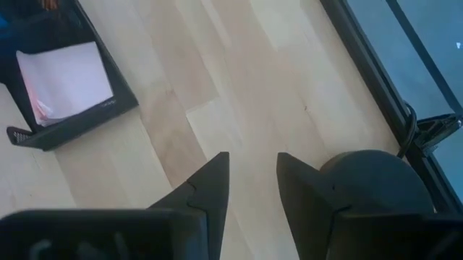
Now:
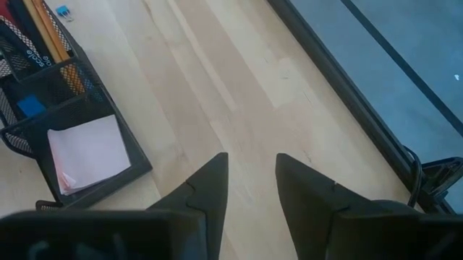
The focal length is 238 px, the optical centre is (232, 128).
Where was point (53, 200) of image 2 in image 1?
[29, 129]
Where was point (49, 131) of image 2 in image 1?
[18, 53]
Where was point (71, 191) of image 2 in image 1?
[48, 122]
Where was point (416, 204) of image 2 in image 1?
[404, 156]
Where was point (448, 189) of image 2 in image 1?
[438, 144]
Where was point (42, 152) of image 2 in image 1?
[12, 77]
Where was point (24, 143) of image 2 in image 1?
out of view
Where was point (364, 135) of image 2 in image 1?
[363, 85]
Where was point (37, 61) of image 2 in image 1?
out of view
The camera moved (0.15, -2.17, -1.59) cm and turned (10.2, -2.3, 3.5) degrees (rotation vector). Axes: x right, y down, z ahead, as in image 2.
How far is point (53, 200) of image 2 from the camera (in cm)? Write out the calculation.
In image 1: (29, 129)
Lens distortion: small
With the camera's turn undone = (29, 129) rotated by (-10.2, 2.3, -3.5) degrees = (43, 183)
Shift in y = 183 − 200 = -17 px
Pixels from centre = 183 − 128 = 55 px
Depth = (focal length × move down − pixels from centre × move ahead) ÷ shift = (238 × (-2.17) − 55 × (-1.59)) ÷ (-17) = (-516.46 − (-87.45)) ÷ (-17) = -429.01 ÷ (-17) = 25.2 cm
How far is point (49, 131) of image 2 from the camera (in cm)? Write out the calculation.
In image 1: (18, 53)
Lens distortion: small
With the camera's turn undone = (18, 53) rotated by (-10.2, 2.3, -3.5) degrees = (39, 111)
Shift in y = 111 − 131 = -20 px
Pixels from centre = 111 − 128 = -17 px
Depth = (focal length × move down − pixels from centre × move ahead) ÷ shift = (238 × (-2.17) − (-17) × (-1.59)) ÷ (-20) = (-516.46 − 27.03) ÷ (-20) = -543.49 ÷ (-20) = 27.2 cm
